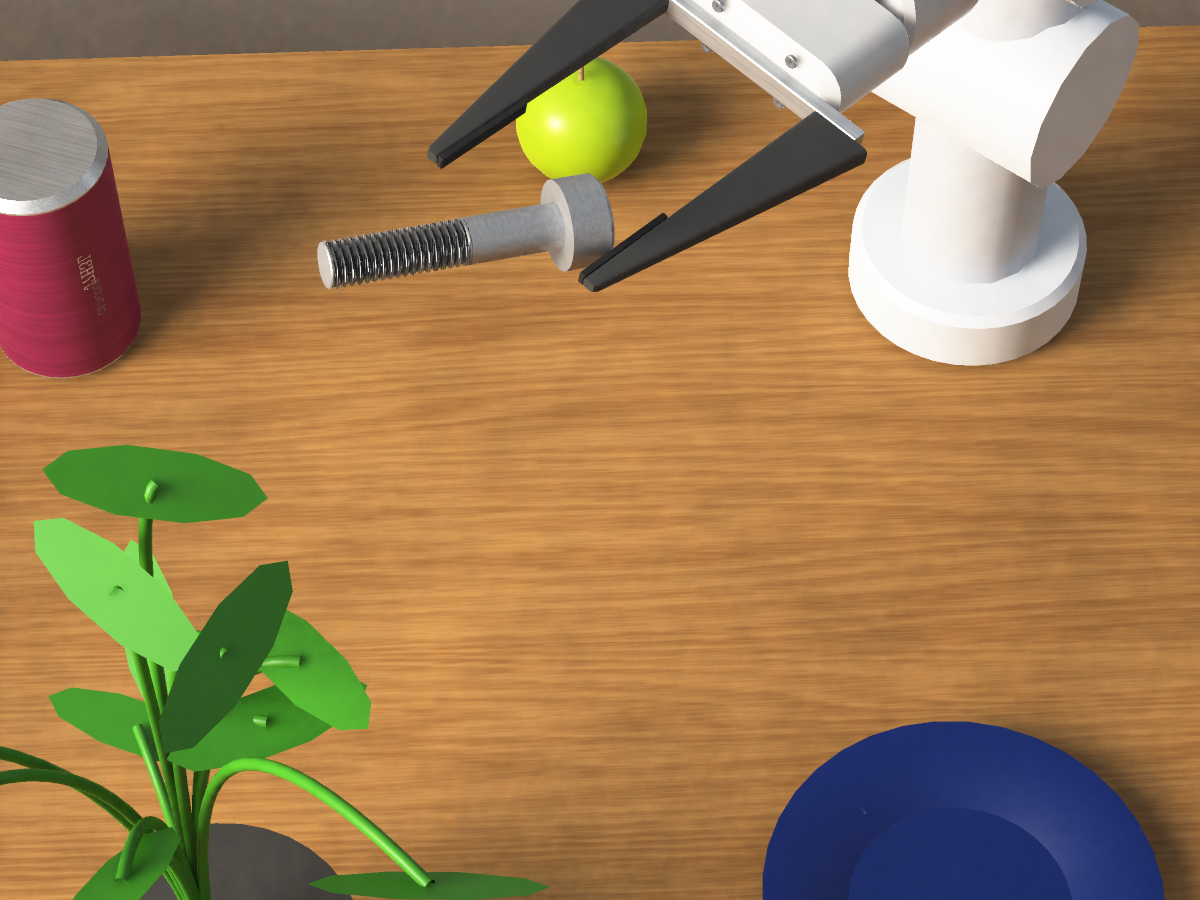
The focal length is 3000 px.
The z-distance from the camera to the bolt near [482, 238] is 1.0 m.
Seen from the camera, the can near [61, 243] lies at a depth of 1.3 m.
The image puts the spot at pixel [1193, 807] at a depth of 1.2 m.
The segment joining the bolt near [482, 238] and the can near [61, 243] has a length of 0.4 m.
